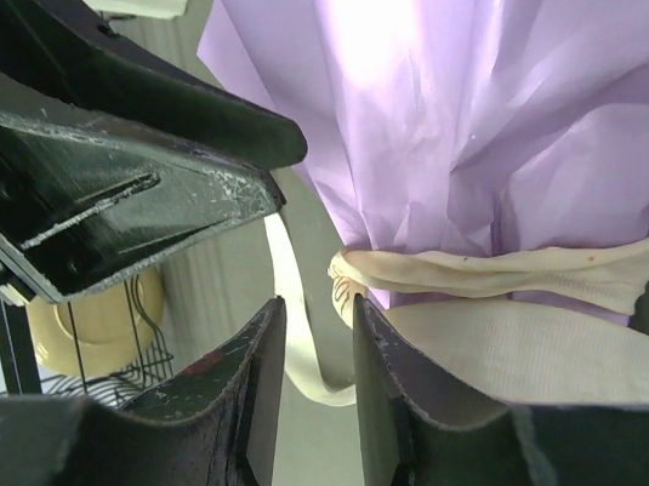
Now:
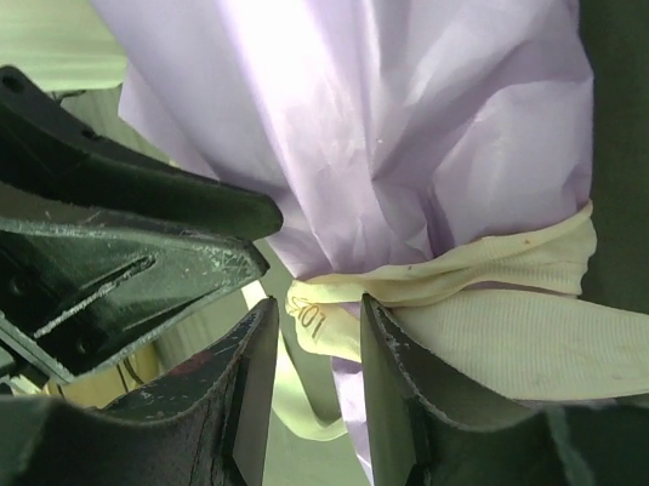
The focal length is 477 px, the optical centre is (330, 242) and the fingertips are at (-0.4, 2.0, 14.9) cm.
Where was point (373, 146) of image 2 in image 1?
[463, 139]
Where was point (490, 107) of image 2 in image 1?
[588, 121]
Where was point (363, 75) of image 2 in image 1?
[469, 68]
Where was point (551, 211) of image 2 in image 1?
[622, 233]
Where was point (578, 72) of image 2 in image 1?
out of view
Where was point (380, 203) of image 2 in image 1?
[450, 193]
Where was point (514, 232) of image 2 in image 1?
[581, 246]
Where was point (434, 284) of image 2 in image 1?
[487, 280]
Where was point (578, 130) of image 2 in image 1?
out of view
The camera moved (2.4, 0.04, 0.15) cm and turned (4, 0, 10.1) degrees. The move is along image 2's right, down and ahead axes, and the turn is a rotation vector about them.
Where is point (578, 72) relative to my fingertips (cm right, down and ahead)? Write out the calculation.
In image 1: out of view, so can't triangulate
Depth by eye ≈ 12.9 cm
Right of the camera = (x - centre x) × depth / focal length = (578 - 330) × 12.9 / 477 = 6.7 cm
Down from the camera = (y - centre y) × depth / focal length = (72 - 242) × 12.9 / 477 = -4.6 cm
From the fingertips = (right, down, depth) - fingertips = (6.7, -4.6, 12.9) - (-0.4, 2.0, 14.9) = (7.1, -6.6, -2.0) cm
Between the fingers? no
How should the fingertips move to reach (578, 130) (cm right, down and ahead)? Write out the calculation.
In image 1: out of view, so can't triangulate
Depth by eye ≈ 13.1 cm
Right of the camera = (x - centre x) × depth / focal length = (578 - 330) × 13.1 / 477 = 6.8 cm
Down from the camera = (y - centre y) × depth / focal length = (130 - 242) × 13.1 / 477 = -3.1 cm
From the fingertips = (right, down, depth) - fingertips = (6.8, -3.1, 13.1) - (-0.4, 2.0, 14.9) = (7.2, -5.1, -1.8) cm
Between the fingers? no
